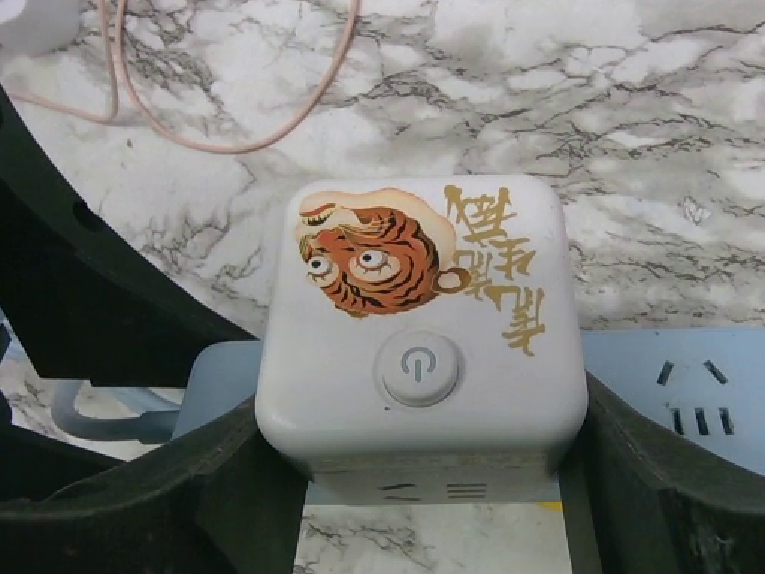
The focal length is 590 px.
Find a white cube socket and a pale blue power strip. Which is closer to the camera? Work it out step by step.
White cube socket: pixel (425, 377), depth ≈ 9.5 cm
Pale blue power strip: pixel (723, 387), depth ≈ 14.9 cm
Depths: 9.5 < 14.9
Closer: white cube socket
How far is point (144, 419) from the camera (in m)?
0.18
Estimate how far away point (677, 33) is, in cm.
22.7
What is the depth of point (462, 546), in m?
0.24
